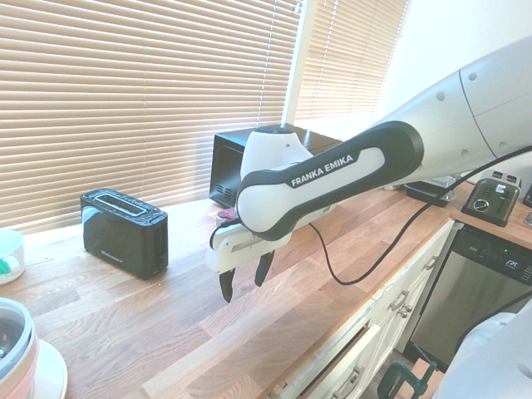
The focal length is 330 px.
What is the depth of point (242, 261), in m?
0.617
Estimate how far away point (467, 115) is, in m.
0.324
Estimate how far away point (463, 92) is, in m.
0.327
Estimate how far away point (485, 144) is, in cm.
32.7
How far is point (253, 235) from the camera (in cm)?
60.2
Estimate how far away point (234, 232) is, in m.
0.576
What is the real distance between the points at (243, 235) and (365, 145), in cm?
29.8
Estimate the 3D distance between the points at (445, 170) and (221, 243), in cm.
35.1
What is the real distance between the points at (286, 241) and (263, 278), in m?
0.096
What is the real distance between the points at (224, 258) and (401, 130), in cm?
36.2
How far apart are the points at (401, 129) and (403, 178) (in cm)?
5.3
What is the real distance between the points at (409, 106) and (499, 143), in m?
0.092
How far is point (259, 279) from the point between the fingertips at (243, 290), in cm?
4.3
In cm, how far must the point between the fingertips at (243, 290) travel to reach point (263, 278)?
5.1
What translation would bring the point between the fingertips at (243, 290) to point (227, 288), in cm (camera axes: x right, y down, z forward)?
-2.7, -1.8, -5.5
